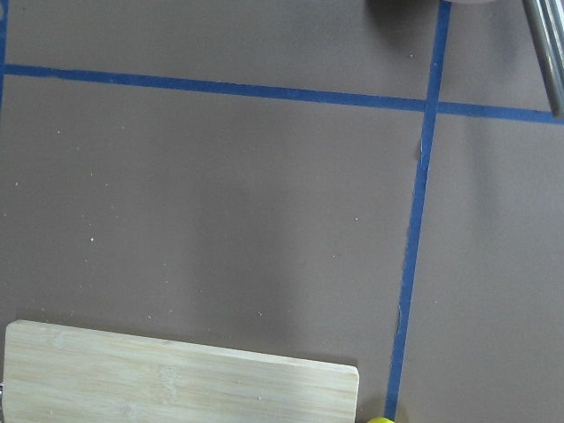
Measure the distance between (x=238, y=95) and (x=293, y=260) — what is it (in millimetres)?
158

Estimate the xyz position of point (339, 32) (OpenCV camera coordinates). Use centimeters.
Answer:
(5.0, -15.7, 35.8)

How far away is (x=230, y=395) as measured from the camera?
1.228 feet

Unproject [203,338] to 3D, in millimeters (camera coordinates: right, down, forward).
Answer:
(-74, 120, 388)

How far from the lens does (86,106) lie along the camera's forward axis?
0.384 meters

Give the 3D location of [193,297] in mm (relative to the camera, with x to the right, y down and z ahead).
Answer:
(-83, 81, 387)

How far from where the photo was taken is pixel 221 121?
14.69 inches

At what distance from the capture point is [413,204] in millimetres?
362

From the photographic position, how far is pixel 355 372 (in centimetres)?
36.8

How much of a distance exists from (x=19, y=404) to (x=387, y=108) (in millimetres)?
444

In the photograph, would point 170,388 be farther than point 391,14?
Yes

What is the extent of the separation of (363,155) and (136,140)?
209mm

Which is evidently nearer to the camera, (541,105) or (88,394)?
(541,105)

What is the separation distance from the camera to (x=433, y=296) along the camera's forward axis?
365 millimetres

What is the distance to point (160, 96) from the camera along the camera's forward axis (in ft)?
1.237

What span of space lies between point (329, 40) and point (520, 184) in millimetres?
208

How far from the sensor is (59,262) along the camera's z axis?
39.8 cm

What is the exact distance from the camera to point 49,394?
39.0cm

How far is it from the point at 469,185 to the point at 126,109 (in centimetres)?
31.7

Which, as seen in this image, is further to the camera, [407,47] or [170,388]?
[170,388]

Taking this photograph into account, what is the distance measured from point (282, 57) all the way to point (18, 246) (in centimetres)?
31.2
